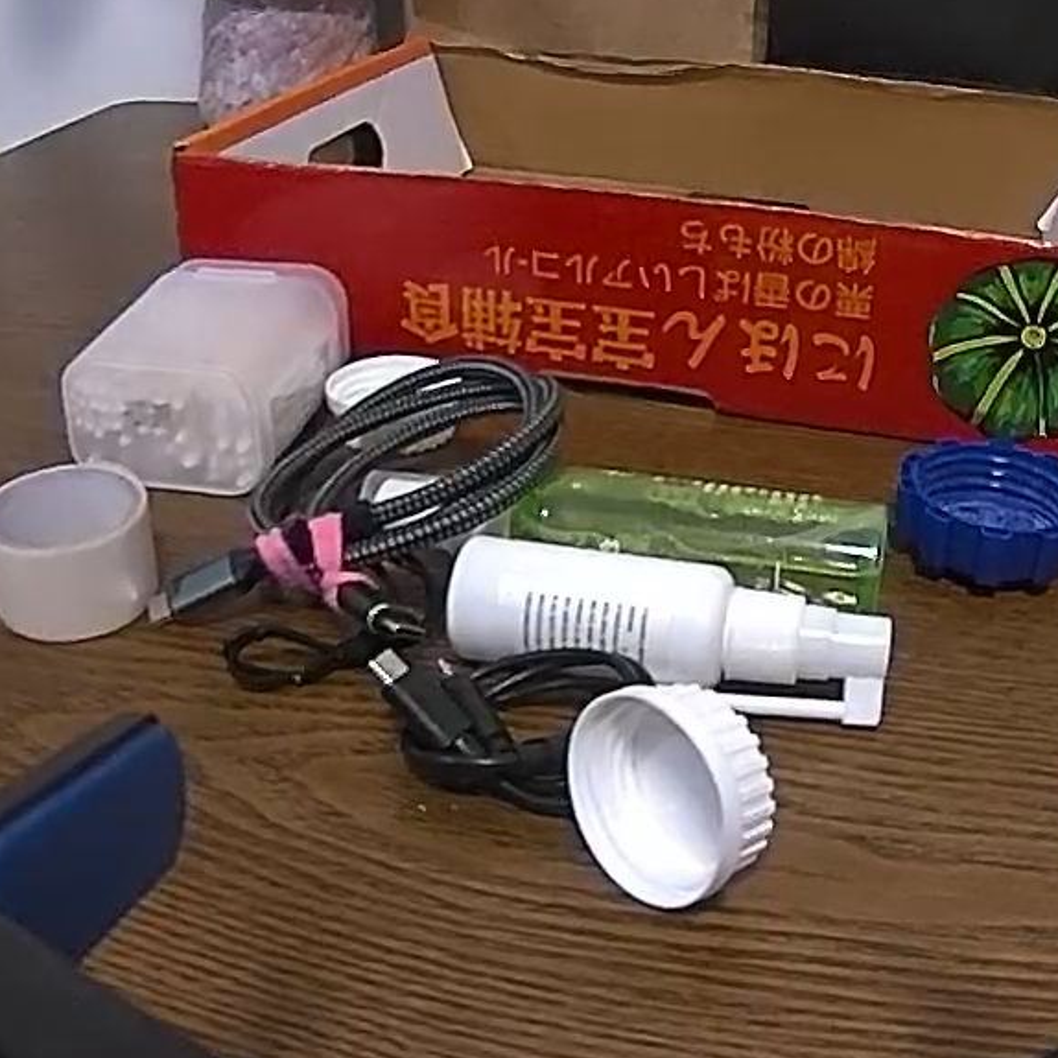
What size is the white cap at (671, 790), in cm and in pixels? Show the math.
Physical size ≈ 4.2 cm
Opposite edges: (621, 690), (721, 891)
Size in pixels = √((721 - 621)² + (891 - 690)²) = 225 px
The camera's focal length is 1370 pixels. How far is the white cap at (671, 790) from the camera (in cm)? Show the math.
Depth = focal length · physical size / size in pixels = 1370 · 4.2 / 225 = 25.6 cm
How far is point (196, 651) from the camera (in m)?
0.316
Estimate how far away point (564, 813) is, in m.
0.269
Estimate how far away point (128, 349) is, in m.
0.386
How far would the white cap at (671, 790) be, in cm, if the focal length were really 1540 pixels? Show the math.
Depth = focal length · physical size / size in pixels = 1540 · 4.2 / 225 = 28.7 cm
